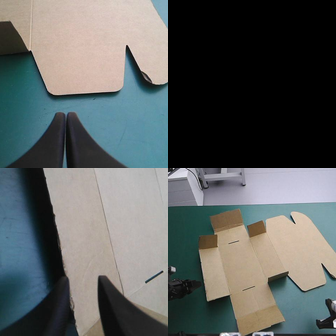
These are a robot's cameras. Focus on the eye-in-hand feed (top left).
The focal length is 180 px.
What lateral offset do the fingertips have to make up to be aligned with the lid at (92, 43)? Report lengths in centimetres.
right: 6 cm

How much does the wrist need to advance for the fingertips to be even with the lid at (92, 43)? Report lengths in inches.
~10 in

